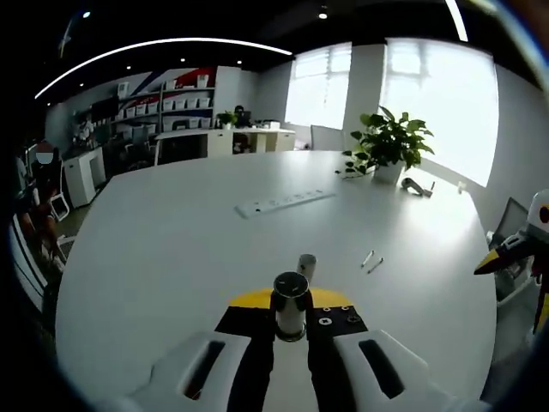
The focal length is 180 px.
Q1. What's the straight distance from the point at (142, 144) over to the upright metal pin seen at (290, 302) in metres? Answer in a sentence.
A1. Going straight from the point at (142, 144) to the upright metal pin seen at (290, 302) covers 4.62 meters.

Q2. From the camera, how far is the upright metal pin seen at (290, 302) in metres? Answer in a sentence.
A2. Looking through the camera, the upright metal pin seen at (290, 302) is about 0.09 meters away.

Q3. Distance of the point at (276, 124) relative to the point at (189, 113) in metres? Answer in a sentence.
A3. The real-world distance between the point at (189, 113) and the point at (276, 124) is approximately 2.41 meters.

